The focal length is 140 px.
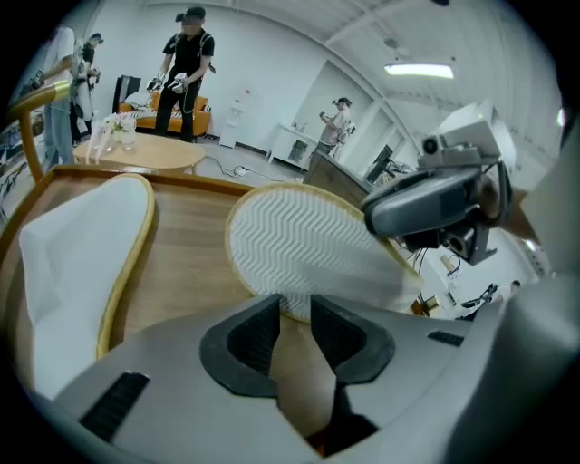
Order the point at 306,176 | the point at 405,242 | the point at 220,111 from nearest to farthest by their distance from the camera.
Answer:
the point at 405,242
the point at 306,176
the point at 220,111

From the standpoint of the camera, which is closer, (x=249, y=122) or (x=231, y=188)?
(x=231, y=188)

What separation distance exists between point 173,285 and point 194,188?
0.414ft

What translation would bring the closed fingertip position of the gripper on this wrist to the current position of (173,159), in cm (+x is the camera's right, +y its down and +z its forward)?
(-63.9, -43.2, 42.4)

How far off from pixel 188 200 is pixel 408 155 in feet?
18.885

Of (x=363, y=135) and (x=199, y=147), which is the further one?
(x=363, y=135)

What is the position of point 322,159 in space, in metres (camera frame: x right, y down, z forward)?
(0.128, -0.320, 0.570)

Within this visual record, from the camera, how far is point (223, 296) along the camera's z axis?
10.5 centimetres

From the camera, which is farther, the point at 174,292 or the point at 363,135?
the point at 363,135

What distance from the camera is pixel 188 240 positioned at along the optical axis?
11.7 centimetres

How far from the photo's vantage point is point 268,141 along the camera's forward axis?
2605mm

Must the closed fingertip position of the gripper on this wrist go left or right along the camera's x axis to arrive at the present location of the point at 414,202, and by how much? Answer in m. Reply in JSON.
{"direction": "right", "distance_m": 0.073}

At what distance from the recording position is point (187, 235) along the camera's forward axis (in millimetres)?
118

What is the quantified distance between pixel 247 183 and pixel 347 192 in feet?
4.792

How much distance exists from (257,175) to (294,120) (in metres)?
1.700

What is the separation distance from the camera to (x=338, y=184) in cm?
47.3

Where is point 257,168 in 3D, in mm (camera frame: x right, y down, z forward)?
(-584, -1024, 2077)

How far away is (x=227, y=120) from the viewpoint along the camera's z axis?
1.890 metres

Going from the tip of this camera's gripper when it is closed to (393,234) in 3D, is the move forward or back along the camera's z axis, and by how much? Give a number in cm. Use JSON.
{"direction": "back", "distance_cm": 2.2}

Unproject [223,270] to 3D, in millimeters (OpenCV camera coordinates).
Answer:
(-66, 37, 119)

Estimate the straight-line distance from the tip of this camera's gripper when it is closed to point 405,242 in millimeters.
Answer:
125

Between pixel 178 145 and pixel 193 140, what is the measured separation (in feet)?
5.989

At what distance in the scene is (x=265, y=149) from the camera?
2716 millimetres

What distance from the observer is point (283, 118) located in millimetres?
2324

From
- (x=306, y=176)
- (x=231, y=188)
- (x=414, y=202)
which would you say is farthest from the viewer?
(x=306, y=176)

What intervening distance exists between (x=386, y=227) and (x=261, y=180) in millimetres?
1931

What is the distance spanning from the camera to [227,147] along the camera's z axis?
2.225m
